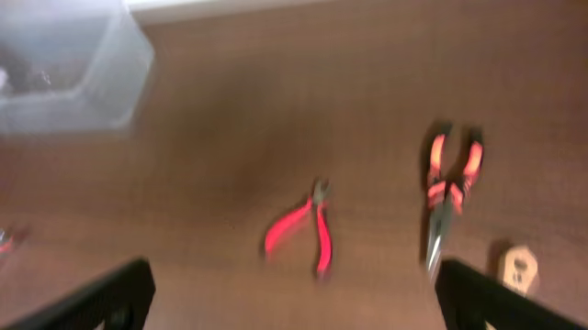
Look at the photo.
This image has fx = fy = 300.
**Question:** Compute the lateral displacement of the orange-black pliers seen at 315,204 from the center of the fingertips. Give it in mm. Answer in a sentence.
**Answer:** Measured sideways from the fingers, the position of the orange-black pliers seen at 315,204 is 26 millimeters right.

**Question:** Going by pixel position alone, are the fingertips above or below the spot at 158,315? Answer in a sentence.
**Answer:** The fingertips appear above the spot at 158,315 in the picture.

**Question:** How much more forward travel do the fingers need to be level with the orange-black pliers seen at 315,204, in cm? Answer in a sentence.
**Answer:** The forward offset of the orange-black pliers seen at 315,204 from the gripper's fingertips along the approach axis is 22.0 centimeters.

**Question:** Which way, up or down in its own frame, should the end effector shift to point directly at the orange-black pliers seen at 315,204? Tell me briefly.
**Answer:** Shift down.

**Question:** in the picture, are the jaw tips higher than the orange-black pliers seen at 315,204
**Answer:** No.

